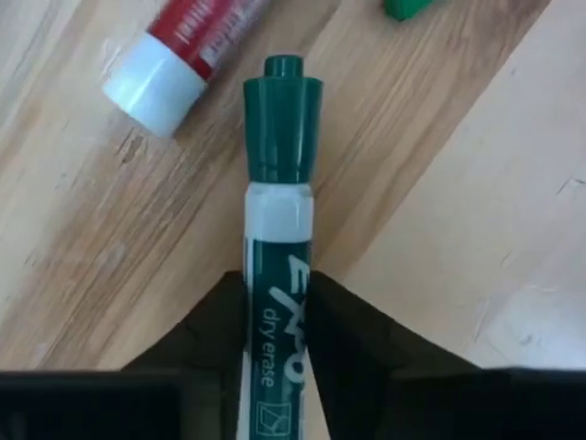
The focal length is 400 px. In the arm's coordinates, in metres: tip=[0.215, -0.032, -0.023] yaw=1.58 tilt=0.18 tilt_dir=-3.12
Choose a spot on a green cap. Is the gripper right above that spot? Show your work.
Green cap: at (281, 116)
Going straight down, the gripper lands at: (277, 292)
Gap right in the image ≈ -0.002 m
Gap up in the image ≈ 0.045 m
Image right, in the arm's axes = (cos(yaw), sin(yaw)) = (cos(1.58), sin(1.58)) = (-0.009, 1.000)
Image up, in the arm's axes = (-sin(yaw), cos(yaw)) = (-1.000, -0.009)
Move = gap right * image right + gap up * image up = -0.002 * (-0.009, 1.000) + 0.045 * (-1.000, -0.009) = (-0.045, -0.002) m
New position = tip + move = (0.215, -0.032) + (-0.045, -0.002) = (0.170, -0.034) m
Length of the move = sqrt((-0.045)^2 + (-0.002)^2) = 0.045 m
Lined up (within 0.02 m)? 0.045 >= 0.02, so no
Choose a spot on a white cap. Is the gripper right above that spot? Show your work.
White cap: at (178, 61)
Going straight down, the gripper lands at: (277, 292)
Gap right in the image ≈ -0.022 m
Gap up in the image ≈ 0.057 m
Image right, in the arm's axes = (cos(yaw), sin(yaw)) = (cos(1.58), sin(1.58)) = (-0.009, 1.000)
Image up, in the arm's axes = (-sin(yaw), cos(yaw)) = (-1.000, -0.009)
Move = gap right * image right + gap up * image up = -0.022 * (-0.009, 1.000) + 0.057 * (-1.000, -0.009) = (-0.057, -0.023) m
New position = tip + move = (0.215, -0.032) + (-0.057, -0.023) = (0.158, -0.055) m
Length of the move = sqrt((-0.057)^2 + (-0.023)^2) = 0.061 m
Lined up (within 0.02 m)? 0.061 >= 0.02, so no
